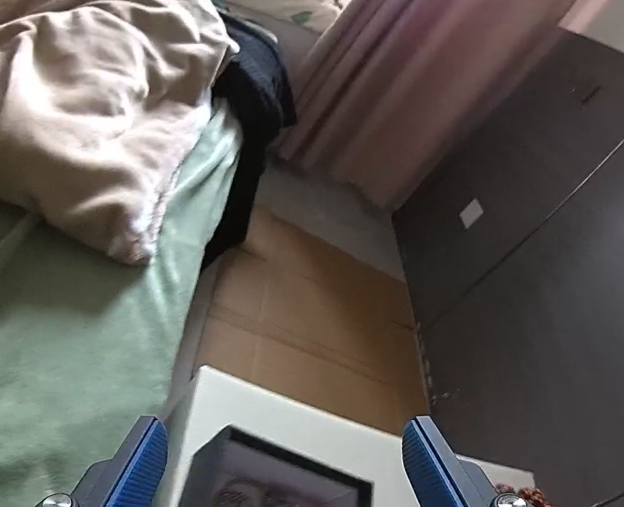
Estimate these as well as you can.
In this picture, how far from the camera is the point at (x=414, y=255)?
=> About 153.4cm
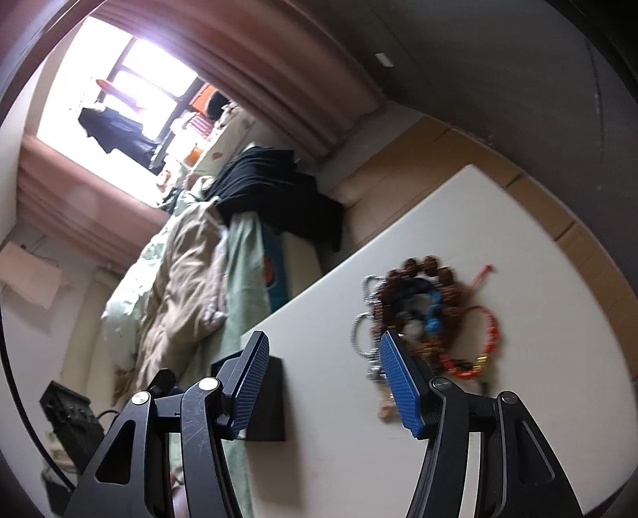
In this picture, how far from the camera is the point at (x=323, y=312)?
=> About 29.9cm
